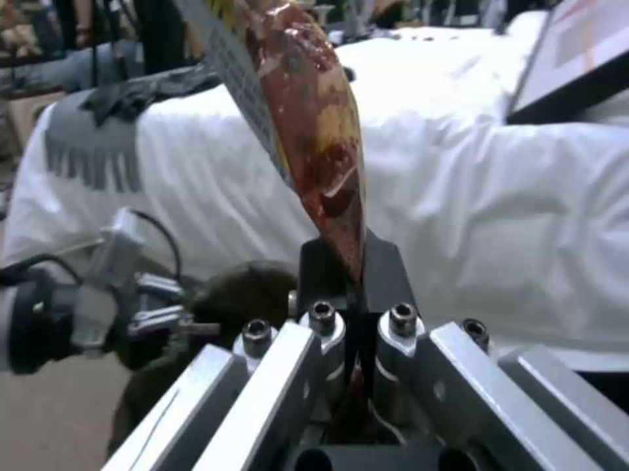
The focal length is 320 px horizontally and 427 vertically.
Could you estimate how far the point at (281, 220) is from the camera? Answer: ~59 centimeters
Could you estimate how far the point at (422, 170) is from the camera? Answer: ~43 centimeters
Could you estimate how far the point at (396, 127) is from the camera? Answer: ~48 centimeters
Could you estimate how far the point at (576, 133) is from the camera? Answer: ~35 centimeters
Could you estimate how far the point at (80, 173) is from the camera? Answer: ~72 centimeters
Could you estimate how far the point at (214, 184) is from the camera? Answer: ~69 centimeters
